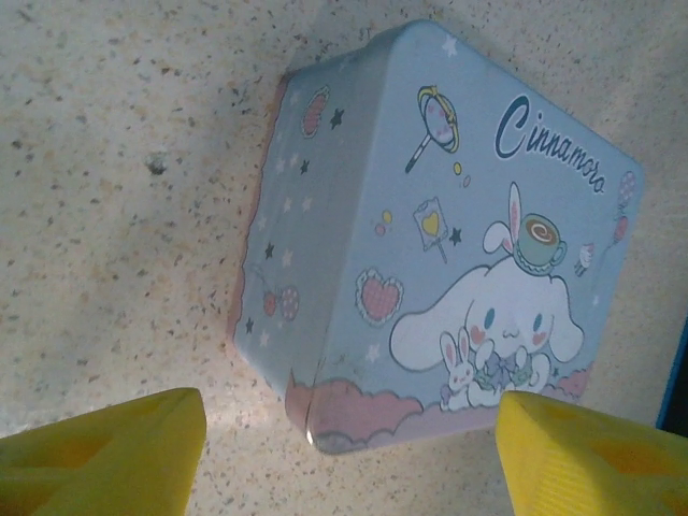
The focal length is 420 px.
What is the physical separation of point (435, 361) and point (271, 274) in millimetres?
65

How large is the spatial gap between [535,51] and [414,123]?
197 millimetres

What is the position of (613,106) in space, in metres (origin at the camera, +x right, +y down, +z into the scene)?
(0.213, -0.119, 0.327)

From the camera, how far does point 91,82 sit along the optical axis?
0.135 metres

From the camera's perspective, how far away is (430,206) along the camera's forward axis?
12.6 centimetres

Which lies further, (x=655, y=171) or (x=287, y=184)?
(x=655, y=171)

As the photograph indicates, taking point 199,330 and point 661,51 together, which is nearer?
point 199,330

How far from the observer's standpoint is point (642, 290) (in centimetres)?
43.4

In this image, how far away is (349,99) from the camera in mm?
125

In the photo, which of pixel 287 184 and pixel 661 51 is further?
pixel 661 51

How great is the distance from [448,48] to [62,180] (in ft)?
0.420

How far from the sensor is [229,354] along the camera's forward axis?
7.14 inches

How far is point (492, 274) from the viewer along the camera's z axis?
15.1 cm

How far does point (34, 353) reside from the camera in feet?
0.461

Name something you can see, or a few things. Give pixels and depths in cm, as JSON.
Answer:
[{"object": "tin box", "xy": [430, 215], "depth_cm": 12.7}]

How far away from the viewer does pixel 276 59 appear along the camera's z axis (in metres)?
0.168

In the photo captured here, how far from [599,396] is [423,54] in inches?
17.11

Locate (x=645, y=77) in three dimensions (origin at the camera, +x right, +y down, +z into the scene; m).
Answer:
(0.253, -0.151, 0.347)
